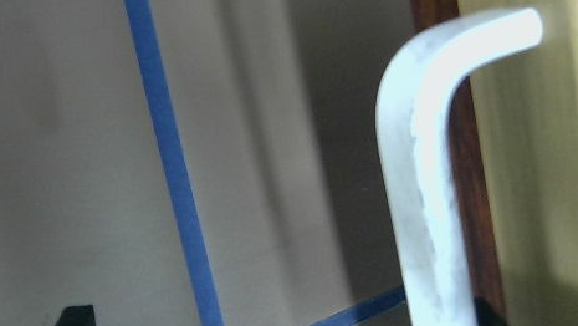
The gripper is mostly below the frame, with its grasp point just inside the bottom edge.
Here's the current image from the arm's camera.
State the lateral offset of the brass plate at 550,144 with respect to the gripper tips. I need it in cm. 6.5 cm to the right.
